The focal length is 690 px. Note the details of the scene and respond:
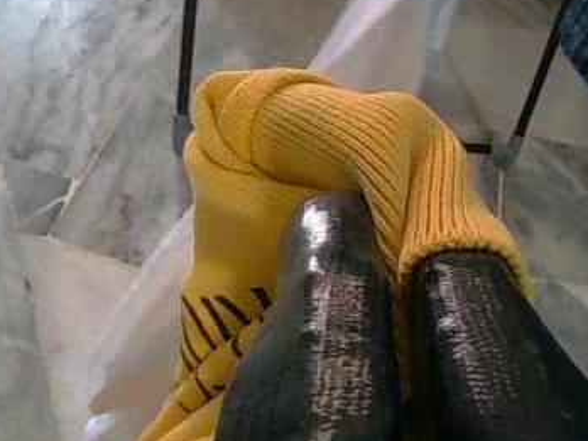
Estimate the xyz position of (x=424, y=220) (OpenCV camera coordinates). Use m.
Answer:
(0.015, 0.000, 0.078)

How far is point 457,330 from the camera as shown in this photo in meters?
0.064

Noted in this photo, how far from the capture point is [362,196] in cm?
8.7

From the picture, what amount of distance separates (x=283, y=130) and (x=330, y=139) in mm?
12

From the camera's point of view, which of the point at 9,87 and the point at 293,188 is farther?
the point at 9,87

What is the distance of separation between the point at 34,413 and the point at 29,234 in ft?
0.751

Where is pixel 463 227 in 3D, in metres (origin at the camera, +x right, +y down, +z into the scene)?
(0.019, 0.001, 0.075)

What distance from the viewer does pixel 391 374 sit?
2.49 inches

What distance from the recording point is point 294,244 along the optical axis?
0.274 feet

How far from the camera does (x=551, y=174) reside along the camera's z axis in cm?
120.0

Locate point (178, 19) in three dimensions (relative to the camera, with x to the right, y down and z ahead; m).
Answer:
(-0.193, -0.339, 1.157)

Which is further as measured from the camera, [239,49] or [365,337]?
[239,49]

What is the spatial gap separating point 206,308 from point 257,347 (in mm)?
58

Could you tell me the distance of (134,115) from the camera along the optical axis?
3.372ft

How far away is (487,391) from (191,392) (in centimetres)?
8.4

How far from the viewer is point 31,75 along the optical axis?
1024 millimetres

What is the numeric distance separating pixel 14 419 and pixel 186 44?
50.7cm

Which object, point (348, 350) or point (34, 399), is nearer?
point (348, 350)

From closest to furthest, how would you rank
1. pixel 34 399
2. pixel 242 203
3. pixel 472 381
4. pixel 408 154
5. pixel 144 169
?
pixel 472 381 < pixel 408 154 < pixel 242 203 < pixel 34 399 < pixel 144 169

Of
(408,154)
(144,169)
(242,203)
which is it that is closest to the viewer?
(408,154)

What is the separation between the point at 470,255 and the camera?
0.071 metres

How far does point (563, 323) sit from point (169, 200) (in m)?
0.615

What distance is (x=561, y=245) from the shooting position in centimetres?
111.8
